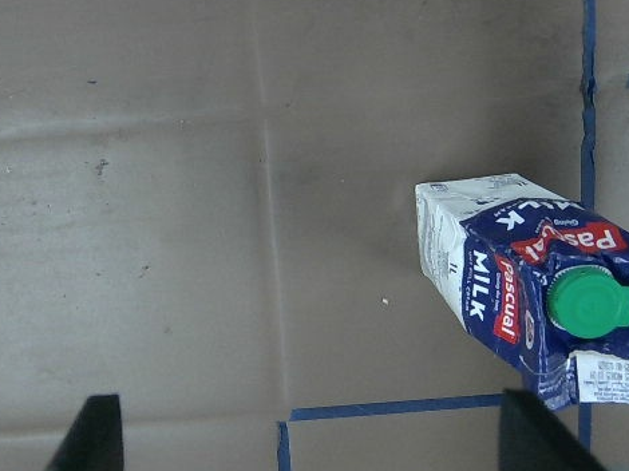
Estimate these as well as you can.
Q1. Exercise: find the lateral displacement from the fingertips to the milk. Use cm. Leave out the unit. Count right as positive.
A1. 10.9

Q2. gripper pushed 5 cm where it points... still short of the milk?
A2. Yep.

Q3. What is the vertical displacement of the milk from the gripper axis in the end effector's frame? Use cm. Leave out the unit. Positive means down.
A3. -0.7

